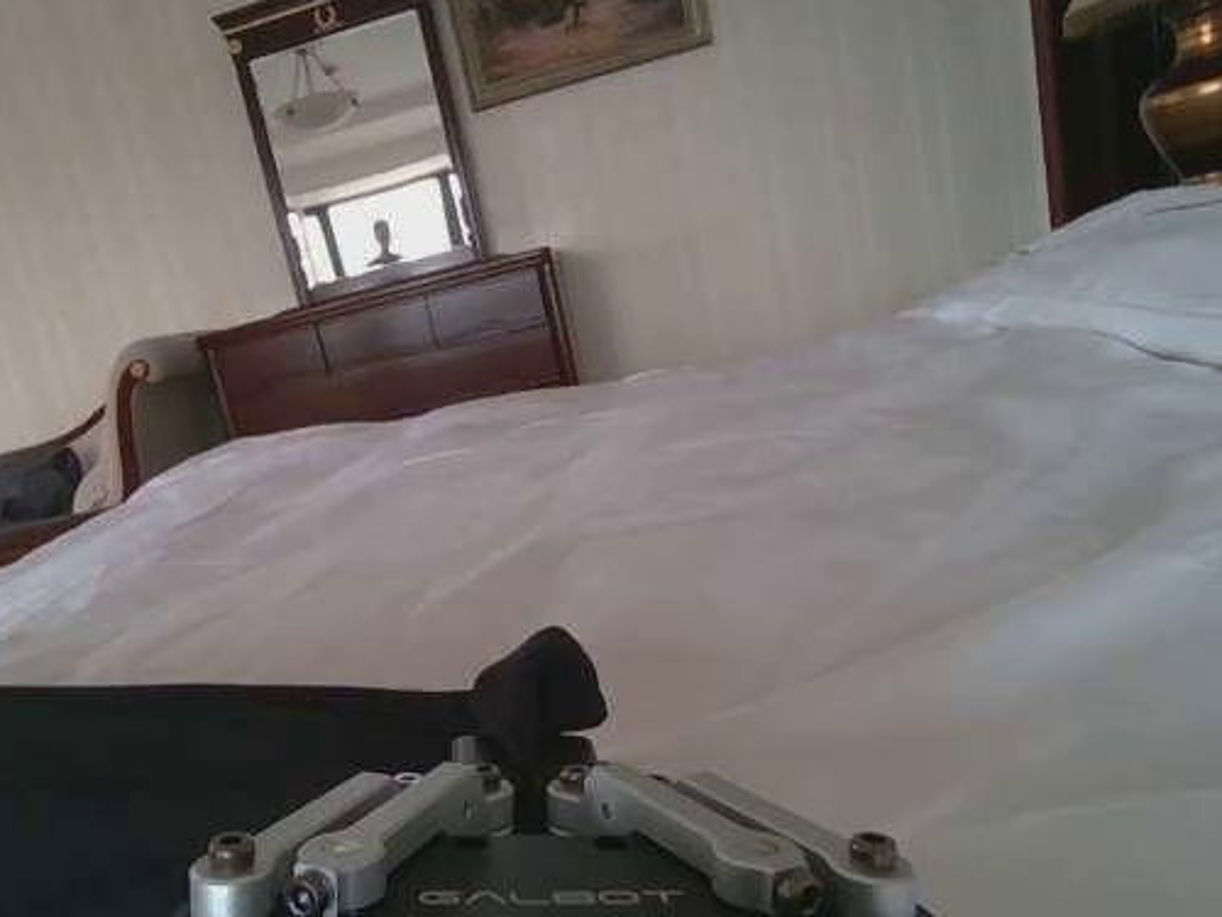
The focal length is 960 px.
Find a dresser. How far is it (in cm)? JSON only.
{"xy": [468, 331], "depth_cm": 294.1}
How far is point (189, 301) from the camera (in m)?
3.533
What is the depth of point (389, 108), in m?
3.216
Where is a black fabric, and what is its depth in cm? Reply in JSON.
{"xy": [23, 490], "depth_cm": 321.7}
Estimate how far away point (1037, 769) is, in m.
0.262
